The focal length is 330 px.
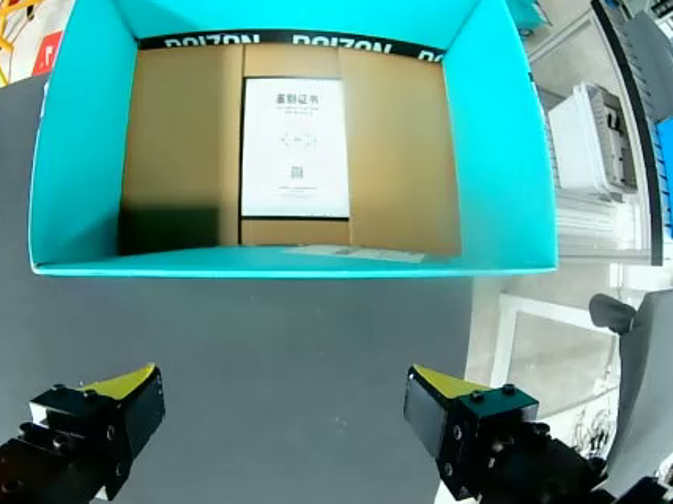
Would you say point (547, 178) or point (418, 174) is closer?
point (547, 178)

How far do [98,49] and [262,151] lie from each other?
0.21 metres

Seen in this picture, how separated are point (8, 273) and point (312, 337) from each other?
422 millimetres

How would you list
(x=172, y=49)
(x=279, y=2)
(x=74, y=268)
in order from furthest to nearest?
(x=172, y=49)
(x=279, y=2)
(x=74, y=268)

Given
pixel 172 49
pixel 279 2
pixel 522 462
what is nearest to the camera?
pixel 522 462

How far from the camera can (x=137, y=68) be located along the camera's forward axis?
309mm

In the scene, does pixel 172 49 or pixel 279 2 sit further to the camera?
pixel 172 49

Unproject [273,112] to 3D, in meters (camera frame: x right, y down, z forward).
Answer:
(-0.066, -0.156, 0.343)

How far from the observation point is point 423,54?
356 mm

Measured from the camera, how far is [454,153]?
37.6cm

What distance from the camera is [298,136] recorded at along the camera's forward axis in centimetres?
34.8

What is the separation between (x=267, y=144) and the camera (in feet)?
1.12

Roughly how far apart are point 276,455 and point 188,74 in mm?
471

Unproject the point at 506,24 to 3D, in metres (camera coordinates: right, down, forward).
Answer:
(0.178, -0.220, 0.239)

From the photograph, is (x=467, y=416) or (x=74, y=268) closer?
(x=467, y=416)

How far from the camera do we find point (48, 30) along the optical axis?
0.84m

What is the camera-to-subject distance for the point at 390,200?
0.36m

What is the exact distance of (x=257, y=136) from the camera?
1.119ft

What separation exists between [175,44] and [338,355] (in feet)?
1.36

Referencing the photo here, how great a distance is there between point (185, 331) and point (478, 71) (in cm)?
43.0

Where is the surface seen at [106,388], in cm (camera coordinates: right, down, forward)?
(-6.9, 4.2, 7.7)

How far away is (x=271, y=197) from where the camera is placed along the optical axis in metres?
0.34

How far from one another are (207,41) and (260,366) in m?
0.38
